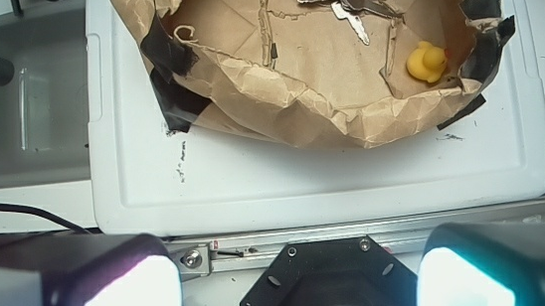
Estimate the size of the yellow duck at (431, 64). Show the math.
True size ≈ 3.3 cm
Edges: (411, 54), (444, 71)
Size in the image = √((444 − 411)² + (71 − 54)²) = 37 px
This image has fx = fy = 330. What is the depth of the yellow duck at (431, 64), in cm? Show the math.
Distance = focal length × true size / size in the image = 330 × 3.3 / 37 = 29.4 cm
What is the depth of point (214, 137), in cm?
30.6
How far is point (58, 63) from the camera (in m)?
0.324
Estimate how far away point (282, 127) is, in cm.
21.1
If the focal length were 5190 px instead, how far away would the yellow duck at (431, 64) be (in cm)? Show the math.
Distance = focal length × true size / size in the image = 5190 × 3.3 / 37 = 462.9 cm
